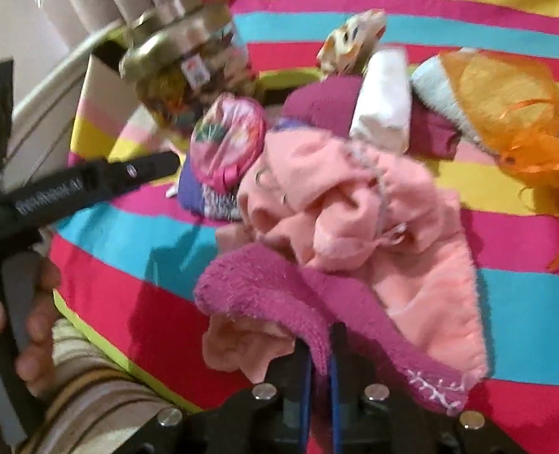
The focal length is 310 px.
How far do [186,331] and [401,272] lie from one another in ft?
0.501

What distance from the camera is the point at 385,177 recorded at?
0.137m

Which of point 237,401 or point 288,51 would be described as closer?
point 237,401

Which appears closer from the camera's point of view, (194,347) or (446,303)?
(446,303)

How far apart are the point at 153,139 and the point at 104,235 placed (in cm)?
14.3

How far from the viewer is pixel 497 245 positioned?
6.03 inches

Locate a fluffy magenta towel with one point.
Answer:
(279, 289)

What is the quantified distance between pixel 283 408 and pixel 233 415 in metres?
0.014

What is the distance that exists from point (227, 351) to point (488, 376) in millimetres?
143

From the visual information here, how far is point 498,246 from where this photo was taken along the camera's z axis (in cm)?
15.3

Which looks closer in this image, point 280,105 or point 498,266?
point 498,266

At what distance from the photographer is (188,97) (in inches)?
11.41

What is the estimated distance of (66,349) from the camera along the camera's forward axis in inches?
8.67

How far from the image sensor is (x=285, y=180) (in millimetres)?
155

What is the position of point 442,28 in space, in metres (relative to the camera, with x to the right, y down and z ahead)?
(0.215, -0.291, 0.327)

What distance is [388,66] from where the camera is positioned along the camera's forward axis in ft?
0.713

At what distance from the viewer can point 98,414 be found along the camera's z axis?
0.146 meters

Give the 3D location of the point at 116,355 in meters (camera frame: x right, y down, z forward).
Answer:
(-0.144, 0.105, 0.224)
